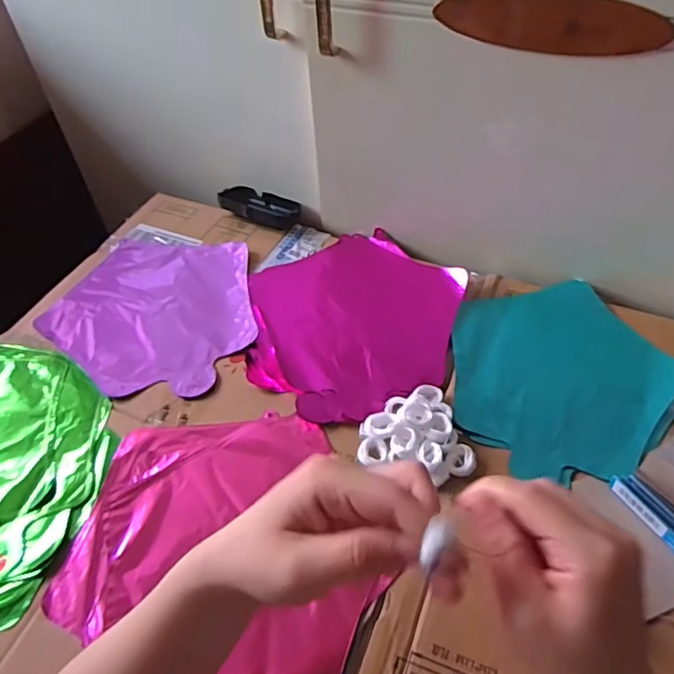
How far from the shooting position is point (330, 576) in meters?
0.239

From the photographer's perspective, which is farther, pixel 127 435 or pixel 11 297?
pixel 11 297

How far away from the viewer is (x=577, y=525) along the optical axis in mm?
242

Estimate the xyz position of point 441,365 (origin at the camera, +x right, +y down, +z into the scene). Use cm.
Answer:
(10.7, 2.9, 58.6)

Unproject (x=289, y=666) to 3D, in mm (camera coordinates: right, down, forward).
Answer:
(-34, 242, 424)

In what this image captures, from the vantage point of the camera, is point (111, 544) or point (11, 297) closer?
point (111, 544)

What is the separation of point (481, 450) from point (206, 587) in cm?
30.3

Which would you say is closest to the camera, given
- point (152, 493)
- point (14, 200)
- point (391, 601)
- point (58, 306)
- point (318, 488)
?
point (318, 488)

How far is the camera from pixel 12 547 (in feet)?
1.609

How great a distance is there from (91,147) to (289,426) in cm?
74.1

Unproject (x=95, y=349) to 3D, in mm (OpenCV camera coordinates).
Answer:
(-262, 14, 631)

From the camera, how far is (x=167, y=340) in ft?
2.096

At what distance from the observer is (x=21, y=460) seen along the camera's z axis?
54.5cm

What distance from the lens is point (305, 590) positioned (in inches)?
9.57

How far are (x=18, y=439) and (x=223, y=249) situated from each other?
311 mm

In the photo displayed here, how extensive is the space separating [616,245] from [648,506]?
311 millimetres

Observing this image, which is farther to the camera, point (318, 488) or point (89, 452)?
point (89, 452)

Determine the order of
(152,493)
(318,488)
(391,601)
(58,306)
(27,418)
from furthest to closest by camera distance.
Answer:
(58,306) > (27,418) > (152,493) > (391,601) > (318,488)

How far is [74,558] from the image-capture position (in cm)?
48.4

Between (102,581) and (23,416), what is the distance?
0.656 ft

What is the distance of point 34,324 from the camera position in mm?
658

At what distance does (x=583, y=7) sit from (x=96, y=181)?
2.802ft

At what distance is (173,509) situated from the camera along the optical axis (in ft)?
1.644
